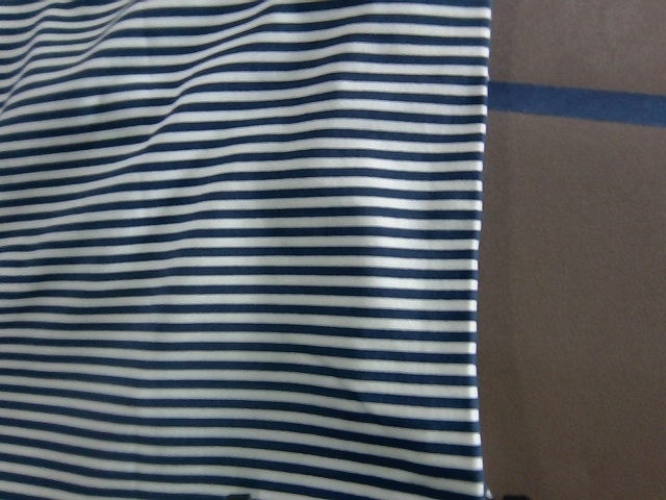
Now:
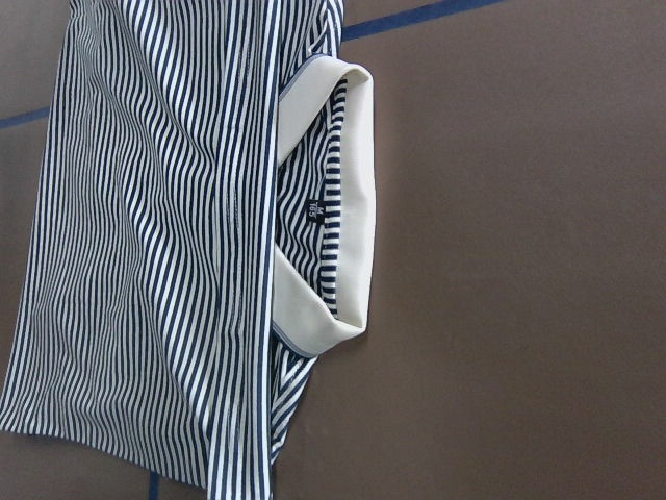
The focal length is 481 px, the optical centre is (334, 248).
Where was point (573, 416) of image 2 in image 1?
out of view
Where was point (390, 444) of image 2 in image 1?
out of view
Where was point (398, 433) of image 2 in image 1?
out of view
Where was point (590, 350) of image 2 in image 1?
out of view
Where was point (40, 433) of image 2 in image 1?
out of view
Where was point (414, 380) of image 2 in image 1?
out of view
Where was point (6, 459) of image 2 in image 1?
out of view
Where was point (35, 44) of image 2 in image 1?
out of view
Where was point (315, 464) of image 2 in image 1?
out of view
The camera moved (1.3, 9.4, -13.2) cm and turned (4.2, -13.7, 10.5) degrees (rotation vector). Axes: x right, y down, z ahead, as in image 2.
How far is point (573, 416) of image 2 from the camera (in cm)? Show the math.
In image 1: out of view, so can't triangulate
Estimated depth ~ 23.3 cm
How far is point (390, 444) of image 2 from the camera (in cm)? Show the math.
In image 1: out of view, so can't triangulate
Estimated depth ~ 27.4 cm
